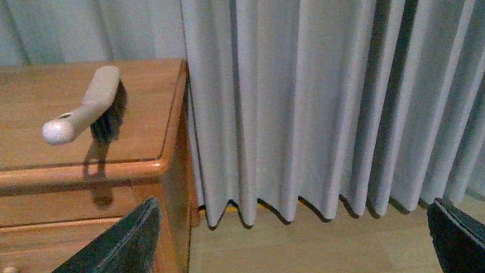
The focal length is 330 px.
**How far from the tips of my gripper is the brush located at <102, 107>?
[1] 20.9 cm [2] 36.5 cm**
2

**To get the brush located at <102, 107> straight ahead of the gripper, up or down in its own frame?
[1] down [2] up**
1

